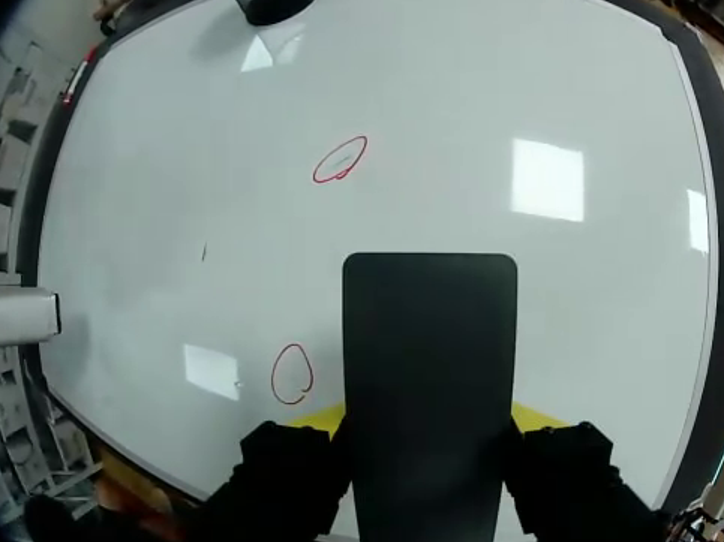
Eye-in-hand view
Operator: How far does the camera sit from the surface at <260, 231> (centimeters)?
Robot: roughly 22.3 cm
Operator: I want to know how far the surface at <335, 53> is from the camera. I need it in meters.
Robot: roughly 0.223 m
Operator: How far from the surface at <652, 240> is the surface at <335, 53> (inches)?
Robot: roughly 11.9 in
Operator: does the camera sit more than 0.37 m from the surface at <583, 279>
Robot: no
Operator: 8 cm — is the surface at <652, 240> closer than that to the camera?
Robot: no
